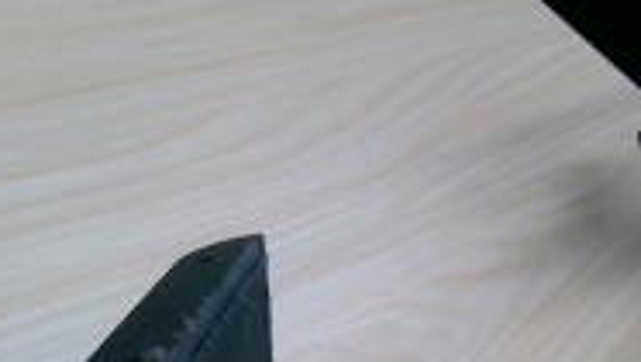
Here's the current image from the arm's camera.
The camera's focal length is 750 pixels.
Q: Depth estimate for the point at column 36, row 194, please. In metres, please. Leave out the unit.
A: 0.283
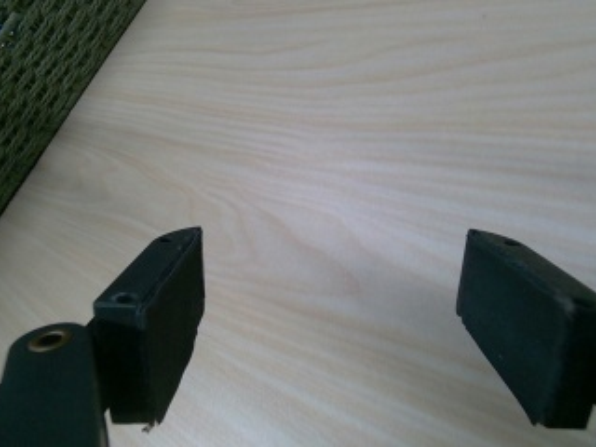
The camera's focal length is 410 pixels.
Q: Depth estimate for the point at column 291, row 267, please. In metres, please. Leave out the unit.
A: 0.189
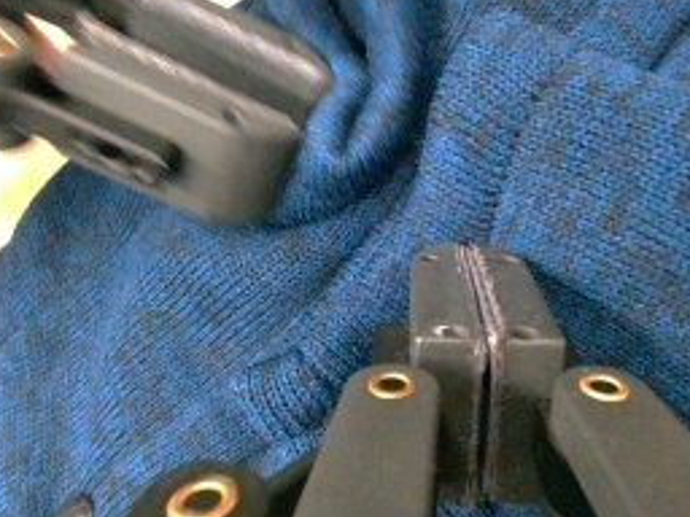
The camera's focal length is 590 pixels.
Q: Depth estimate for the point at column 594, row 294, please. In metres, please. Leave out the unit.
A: 0.088
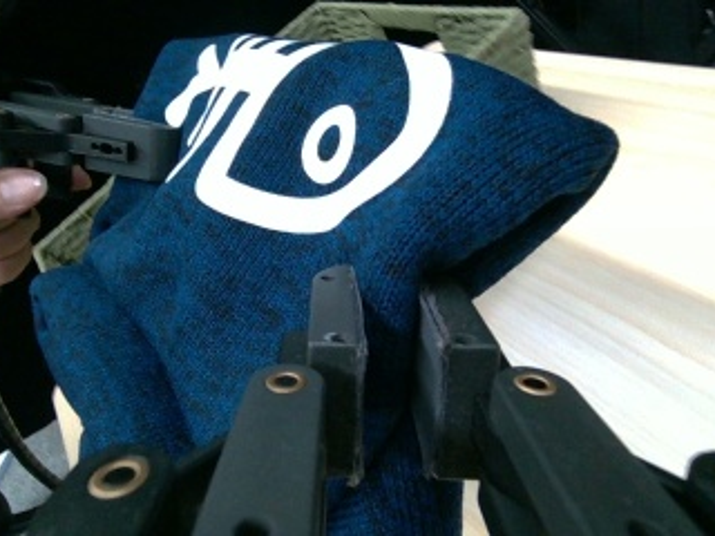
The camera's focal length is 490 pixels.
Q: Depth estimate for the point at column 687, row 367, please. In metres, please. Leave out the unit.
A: 0.273
